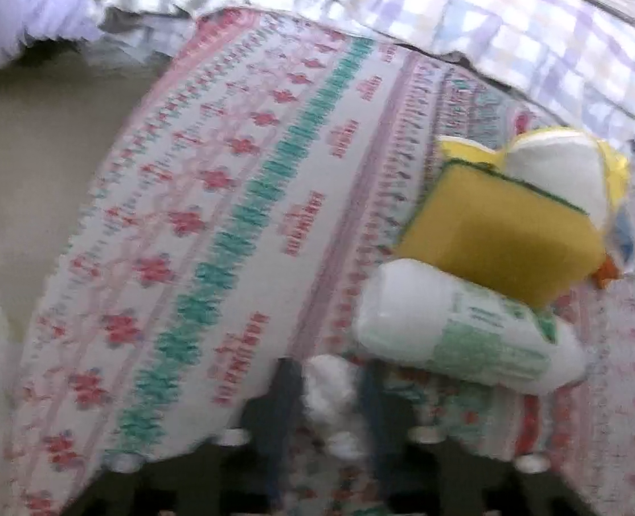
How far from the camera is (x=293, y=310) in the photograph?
139 mm

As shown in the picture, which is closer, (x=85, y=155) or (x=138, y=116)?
(x=138, y=116)

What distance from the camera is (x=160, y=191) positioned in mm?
155

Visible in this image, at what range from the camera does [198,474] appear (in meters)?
0.062

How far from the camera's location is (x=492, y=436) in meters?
0.126

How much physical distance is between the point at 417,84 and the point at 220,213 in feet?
0.659

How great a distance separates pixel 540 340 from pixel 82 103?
0.891 metres

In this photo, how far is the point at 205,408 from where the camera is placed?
0.369 ft

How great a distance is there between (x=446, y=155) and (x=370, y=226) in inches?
2.51

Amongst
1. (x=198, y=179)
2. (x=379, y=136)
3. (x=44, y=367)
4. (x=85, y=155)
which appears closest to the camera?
(x=44, y=367)

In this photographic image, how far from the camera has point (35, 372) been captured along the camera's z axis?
0.101 m

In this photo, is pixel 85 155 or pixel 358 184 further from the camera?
pixel 85 155

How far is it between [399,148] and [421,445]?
0.583 ft

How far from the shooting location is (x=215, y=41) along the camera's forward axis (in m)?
0.236

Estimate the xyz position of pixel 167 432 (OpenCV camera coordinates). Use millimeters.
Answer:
(-54, 60, 105)

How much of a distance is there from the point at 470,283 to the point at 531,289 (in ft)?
0.125

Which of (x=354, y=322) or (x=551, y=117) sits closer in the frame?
(x=354, y=322)

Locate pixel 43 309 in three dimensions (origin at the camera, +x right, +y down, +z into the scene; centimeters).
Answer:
(-11.7, 1.9, 11.5)

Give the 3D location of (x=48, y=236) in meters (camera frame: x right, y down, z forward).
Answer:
(-0.438, -0.044, 0.447)

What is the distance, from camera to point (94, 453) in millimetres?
93

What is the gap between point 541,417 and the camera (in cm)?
13.5

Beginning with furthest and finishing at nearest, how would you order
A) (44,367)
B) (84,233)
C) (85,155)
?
(85,155), (84,233), (44,367)

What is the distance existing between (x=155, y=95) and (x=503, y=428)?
27.2cm
